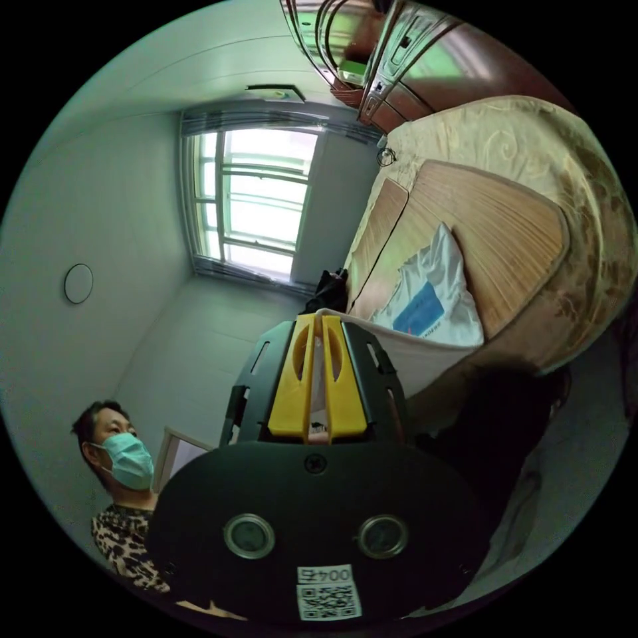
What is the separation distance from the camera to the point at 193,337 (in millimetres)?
2430

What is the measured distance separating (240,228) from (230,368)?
2243 millimetres

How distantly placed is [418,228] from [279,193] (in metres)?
2.411

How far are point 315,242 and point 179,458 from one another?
3.520 meters

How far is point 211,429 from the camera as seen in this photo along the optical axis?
5.968ft

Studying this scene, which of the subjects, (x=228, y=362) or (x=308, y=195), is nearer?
(x=308, y=195)

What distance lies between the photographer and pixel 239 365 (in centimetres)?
239.6

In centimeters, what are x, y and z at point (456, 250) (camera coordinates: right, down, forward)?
(32.1, -17.3, 35.0)

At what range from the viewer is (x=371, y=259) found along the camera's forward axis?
108.8cm

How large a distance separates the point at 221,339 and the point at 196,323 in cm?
54.7

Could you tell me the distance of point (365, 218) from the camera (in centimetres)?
144.7

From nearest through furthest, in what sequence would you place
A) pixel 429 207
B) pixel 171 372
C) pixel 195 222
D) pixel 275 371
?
pixel 275 371, pixel 429 207, pixel 171 372, pixel 195 222

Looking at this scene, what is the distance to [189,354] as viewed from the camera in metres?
2.269

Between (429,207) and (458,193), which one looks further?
(429,207)

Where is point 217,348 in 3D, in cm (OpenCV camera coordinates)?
(-152.3, 36.4, 245.8)

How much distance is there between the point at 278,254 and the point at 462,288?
9.765ft

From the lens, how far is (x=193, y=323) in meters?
2.556

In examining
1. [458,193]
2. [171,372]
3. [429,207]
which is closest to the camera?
[458,193]

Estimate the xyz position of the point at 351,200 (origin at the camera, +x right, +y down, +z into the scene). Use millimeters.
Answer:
(364, -1507, 1969)

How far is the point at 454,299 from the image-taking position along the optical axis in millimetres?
319

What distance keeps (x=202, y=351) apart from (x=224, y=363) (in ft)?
1.328

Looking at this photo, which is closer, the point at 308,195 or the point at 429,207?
the point at 429,207

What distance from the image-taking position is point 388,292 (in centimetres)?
75.1
